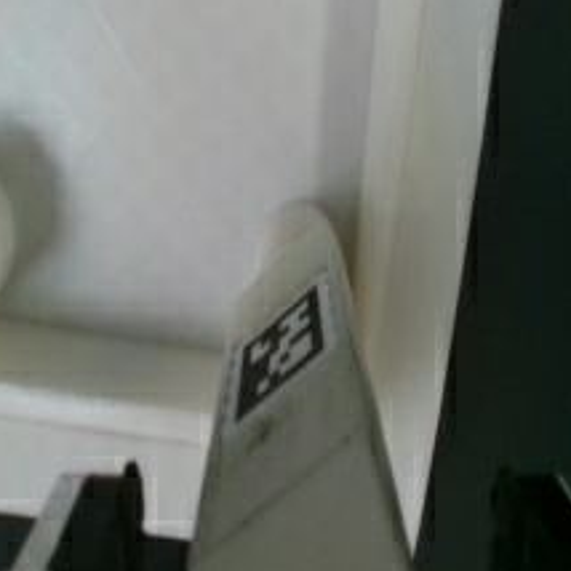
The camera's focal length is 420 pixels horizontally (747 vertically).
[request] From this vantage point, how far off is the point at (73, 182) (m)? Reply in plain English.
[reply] Roughly 0.146 meters from the viewpoint.
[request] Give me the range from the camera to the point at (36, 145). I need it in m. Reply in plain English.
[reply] Close to 0.143 meters.
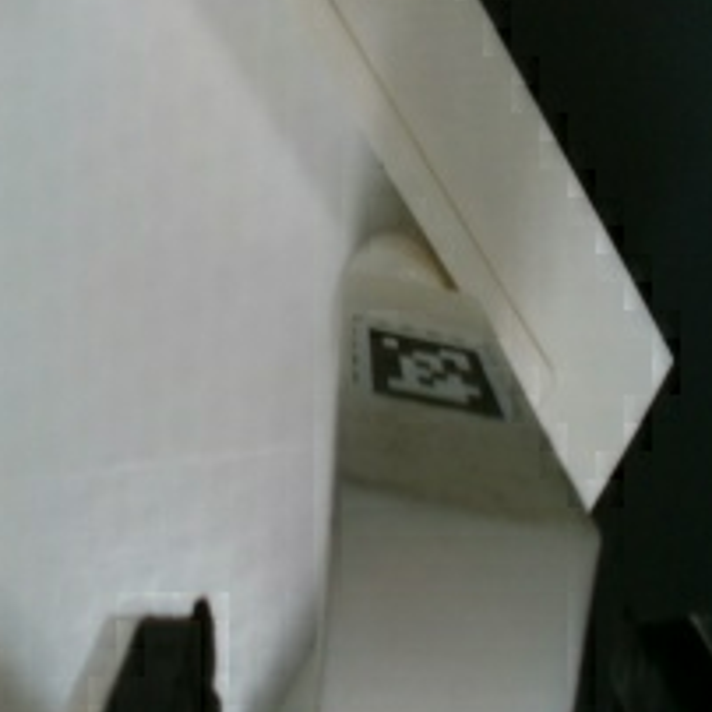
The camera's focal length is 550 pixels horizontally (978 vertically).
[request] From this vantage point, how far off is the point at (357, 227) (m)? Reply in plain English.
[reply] Roughly 0.149 meters from the viewpoint.
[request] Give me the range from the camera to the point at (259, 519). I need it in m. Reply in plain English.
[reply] Close to 0.162 meters.
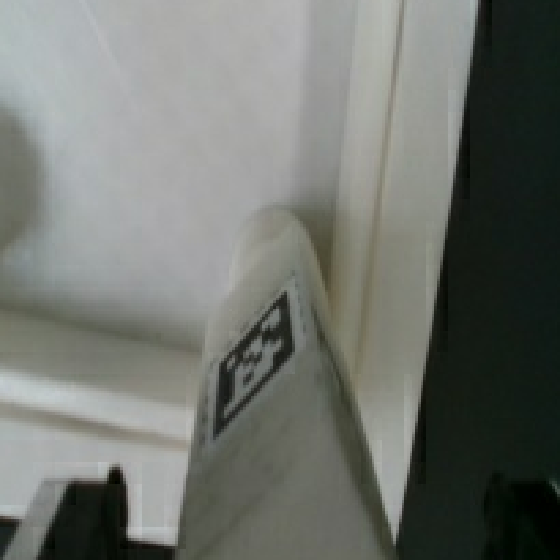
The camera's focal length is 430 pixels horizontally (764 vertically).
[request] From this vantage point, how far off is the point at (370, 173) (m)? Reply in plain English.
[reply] Roughly 0.127 meters from the viewpoint.
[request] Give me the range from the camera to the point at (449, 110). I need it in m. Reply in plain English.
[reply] Close to 0.123 meters.
